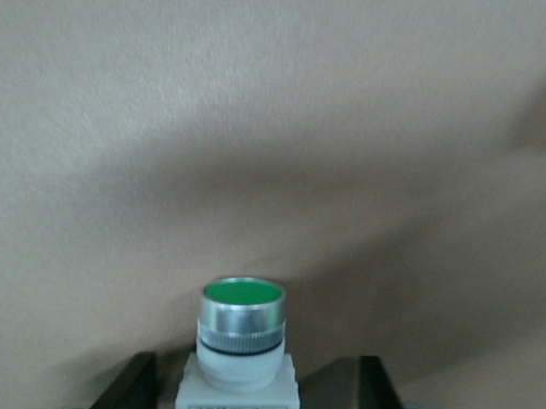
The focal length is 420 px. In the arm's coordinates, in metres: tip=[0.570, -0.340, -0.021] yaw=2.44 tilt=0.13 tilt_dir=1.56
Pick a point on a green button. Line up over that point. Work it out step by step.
Green button: at (243, 365)
Going straight down, the gripper lands at: (258, 371)
Error right in the image: about -0.004 m
Error up in the image: about 0.024 m
Image right, in the arm's axes = (cos(yaw), sin(yaw)) = (cos(2.44), sin(2.44)) = (-0.764, 0.645)
Image up, in the arm's axes = (-sin(yaw), cos(yaw)) = (-0.645, -0.764)
Move = error right * image right + error up * image up = -0.004 * (-0.764, 0.645) + 0.024 * (-0.645, -0.764) = (-0.012, -0.021) m
New position = tip + move = (0.570, -0.340) + (-0.012, -0.021) = (0.558, -0.361) m
Length of the move = sqrt((-0.012)^2 + (-0.021)^2) = 0.024 m
Lined up before moving (within 0.02 m)? 0.024 >= 0.02, so no
